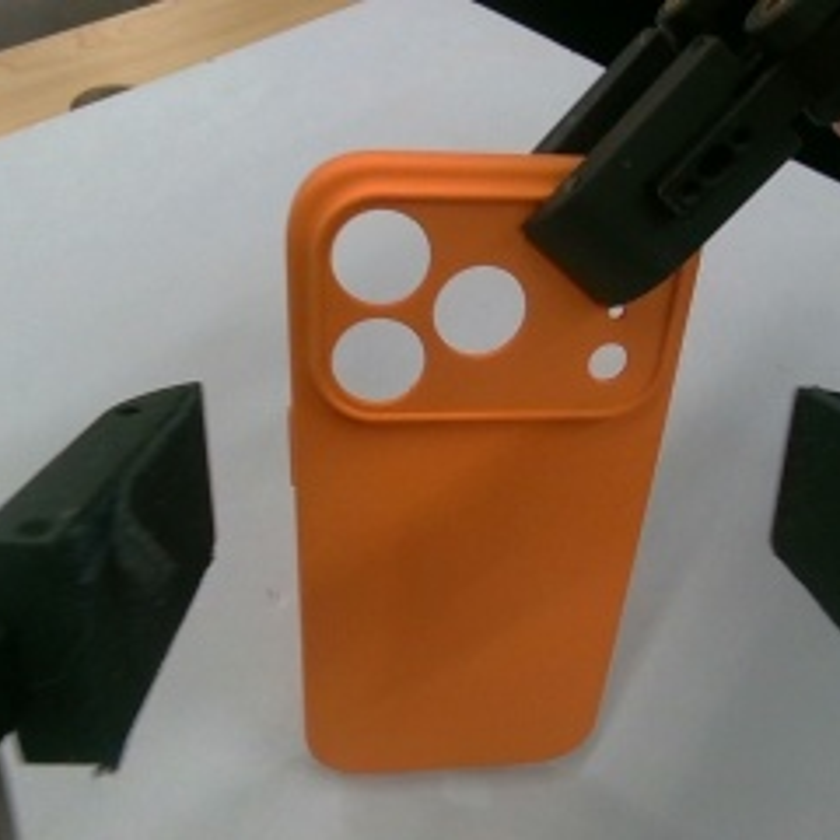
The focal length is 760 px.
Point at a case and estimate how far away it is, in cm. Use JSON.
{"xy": [470, 474], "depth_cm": 15.1}
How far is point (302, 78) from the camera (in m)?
0.423
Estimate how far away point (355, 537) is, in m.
0.155
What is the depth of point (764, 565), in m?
0.267
